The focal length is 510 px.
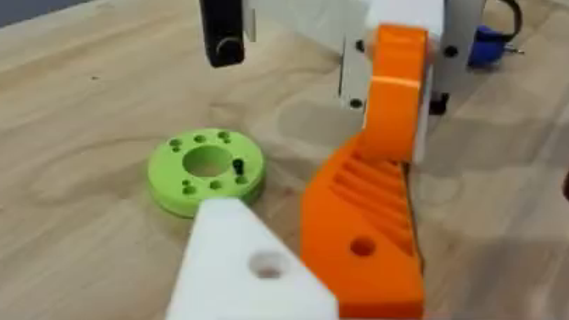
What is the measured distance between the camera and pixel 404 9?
0.675 ft

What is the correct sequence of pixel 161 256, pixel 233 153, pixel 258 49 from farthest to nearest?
pixel 258 49
pixel 233 153
pixel 161 256

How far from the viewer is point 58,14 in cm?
62.7

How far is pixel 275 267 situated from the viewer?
0.362 feet

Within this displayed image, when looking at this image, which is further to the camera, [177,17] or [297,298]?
[177,17]

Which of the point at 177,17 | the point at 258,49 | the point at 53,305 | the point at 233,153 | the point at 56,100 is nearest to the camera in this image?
the point at 53,305

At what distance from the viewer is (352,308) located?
109mm

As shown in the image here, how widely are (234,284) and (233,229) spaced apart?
0.018 meters

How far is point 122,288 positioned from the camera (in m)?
0.339

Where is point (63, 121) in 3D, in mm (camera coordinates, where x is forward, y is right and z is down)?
(471, -193, -34)

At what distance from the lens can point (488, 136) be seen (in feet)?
1.586

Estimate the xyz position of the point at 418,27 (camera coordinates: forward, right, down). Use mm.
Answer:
(193, 52, -52)

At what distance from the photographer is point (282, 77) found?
54.6 centimetres

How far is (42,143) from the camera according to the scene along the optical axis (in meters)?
0.446

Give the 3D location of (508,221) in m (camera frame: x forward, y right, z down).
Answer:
(0.397, 0.180, 0.049)

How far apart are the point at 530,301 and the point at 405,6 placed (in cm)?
23.9

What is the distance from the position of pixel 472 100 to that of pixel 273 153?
23.7 cm

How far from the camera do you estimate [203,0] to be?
0.334 m

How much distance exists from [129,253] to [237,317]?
285 millimetres

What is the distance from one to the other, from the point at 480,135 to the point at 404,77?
353 millimetres

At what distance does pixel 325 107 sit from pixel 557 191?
0.227 metres

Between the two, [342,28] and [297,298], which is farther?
[342,28]
